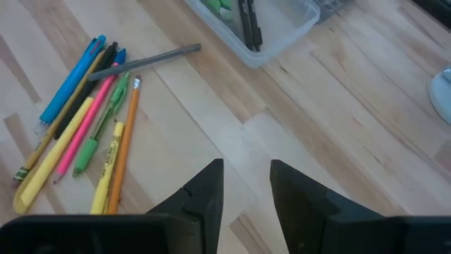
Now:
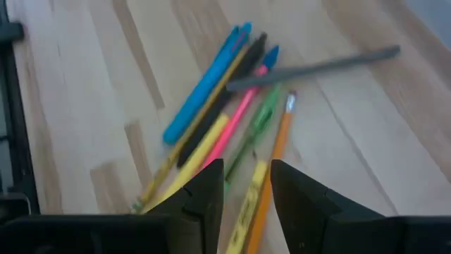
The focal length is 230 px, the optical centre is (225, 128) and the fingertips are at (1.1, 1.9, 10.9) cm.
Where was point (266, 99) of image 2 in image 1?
[119, 83]
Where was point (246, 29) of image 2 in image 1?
[102, 39]
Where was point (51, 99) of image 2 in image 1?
out of view
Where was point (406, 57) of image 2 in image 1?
[206, 49]
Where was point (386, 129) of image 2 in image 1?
[199, 92]
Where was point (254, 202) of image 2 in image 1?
[115, 147]
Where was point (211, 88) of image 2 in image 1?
[78, 81]
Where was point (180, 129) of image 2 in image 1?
[54, 110]
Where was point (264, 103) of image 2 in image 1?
[118, 86]
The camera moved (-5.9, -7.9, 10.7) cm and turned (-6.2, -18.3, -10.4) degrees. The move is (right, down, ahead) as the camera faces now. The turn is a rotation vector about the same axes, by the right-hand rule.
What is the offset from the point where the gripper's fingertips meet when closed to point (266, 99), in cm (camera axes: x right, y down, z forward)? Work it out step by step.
Match in image 1: (119, 83)
Lens distortion: small
Corrected for the turn = (119, 83) rotated by (6.2, 18.3, 10.4) degrees = (208, 50)
Disparity in x = 208 − 266 = -58 px
Pixels from centre = 208 − 225 = -17 px
Depth = (focal length × move right − pixels from centre × move ahead) ÷ disparity = (230 × (-5.9) − (-17) × 10.7) ÷ (-58) = (-1357 − (-181.9)) ÷ (-58) = -1175.1 ÷ (-58) = 20.3 cm
Right of the camera = (x − centre x) × depth ÷ focal length = (266 − 225) × 20.3 ÷ 230 = 3.6 cm
Down from the camera = (y − centre y) × depth ÷ focal length = (99 − 128) × 20.3 ÷ 230 = -2.6 cm
From the fingertips = (right, down, depth) − fingertips = (3.6, -2.6, 20.3) − (1.1, 1.9, 10.9) = (2.5, -4.5, 9.4) cm
Would closing now pinch that exact spot? no
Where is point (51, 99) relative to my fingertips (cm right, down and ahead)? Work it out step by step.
Match in image 1: out of view, so can't triangulate
Depth by eye ≈ 23.6 cm
Right of the camera ≈ -18.1 cm
Down from the camera ≈ -3.0 cm
From the fingertips = (right, down, depth) − fingertips = (-18.1, -3.0, 23.6) − (1.1, 1.9, 10.9) = (-19.2, -4.9, 12.7) cm
Would closing now pinch that exact spot? no
